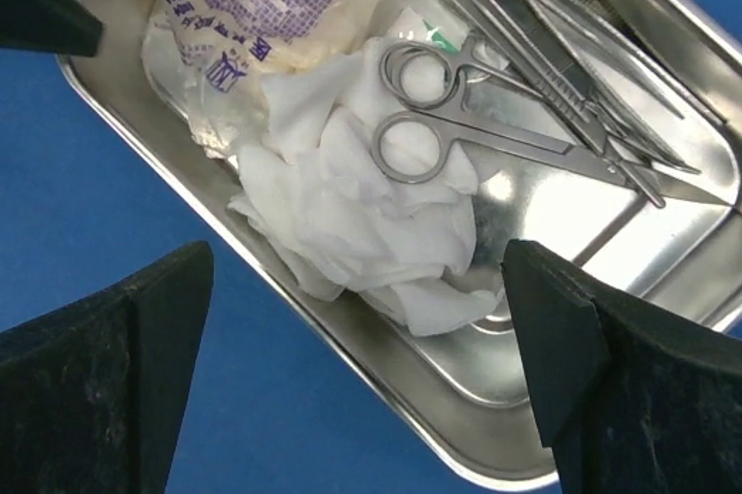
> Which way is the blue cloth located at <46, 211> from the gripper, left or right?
left
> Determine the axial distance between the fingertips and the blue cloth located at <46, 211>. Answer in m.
0.068
